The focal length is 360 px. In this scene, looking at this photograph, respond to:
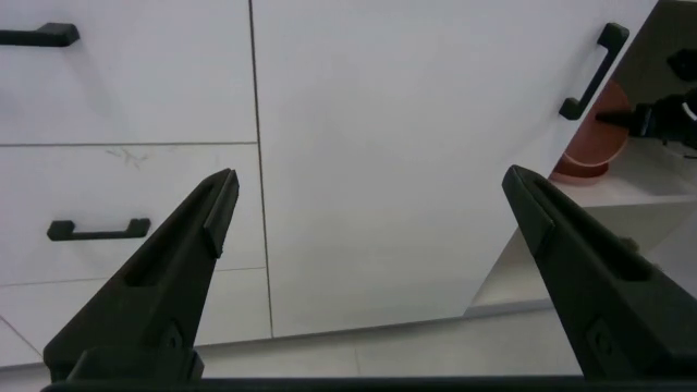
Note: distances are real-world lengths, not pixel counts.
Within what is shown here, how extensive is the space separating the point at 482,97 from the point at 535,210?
31.6 centimetres

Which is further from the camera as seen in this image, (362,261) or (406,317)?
(406,317)

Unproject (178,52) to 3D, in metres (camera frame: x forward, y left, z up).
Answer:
(0.303, 0.147, 0.129)

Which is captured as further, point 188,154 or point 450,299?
point 450,299

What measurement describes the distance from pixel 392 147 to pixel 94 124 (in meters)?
0.301

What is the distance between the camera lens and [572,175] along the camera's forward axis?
61.0cm

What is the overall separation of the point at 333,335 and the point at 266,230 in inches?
15.81

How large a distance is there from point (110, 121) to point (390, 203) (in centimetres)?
32.2

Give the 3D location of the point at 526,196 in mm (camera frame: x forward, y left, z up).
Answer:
(116, -58, 2)

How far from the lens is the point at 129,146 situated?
35.4 cm

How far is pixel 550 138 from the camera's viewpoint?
1.472 feet

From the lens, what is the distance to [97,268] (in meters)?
0.461

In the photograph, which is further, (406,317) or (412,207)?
(406,317)

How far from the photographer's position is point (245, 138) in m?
0.371

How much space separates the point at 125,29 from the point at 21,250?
31.7 cm

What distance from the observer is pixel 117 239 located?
40.3 centimetres

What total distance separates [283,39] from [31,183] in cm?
30.2

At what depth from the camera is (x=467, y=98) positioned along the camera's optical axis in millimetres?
387

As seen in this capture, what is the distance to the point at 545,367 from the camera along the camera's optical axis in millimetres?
785

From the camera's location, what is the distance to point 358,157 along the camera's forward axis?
16.22 inches

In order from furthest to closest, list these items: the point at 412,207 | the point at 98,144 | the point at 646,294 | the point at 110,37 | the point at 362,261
the point at 362,261
the point at 412,207
the point at 98,144
the point at 110,37
the point at 646,294

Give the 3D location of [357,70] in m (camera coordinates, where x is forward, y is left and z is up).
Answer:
(0.342, -0.008, 0.127)

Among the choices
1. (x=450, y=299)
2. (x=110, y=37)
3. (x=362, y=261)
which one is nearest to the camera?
(x=110, y=37)
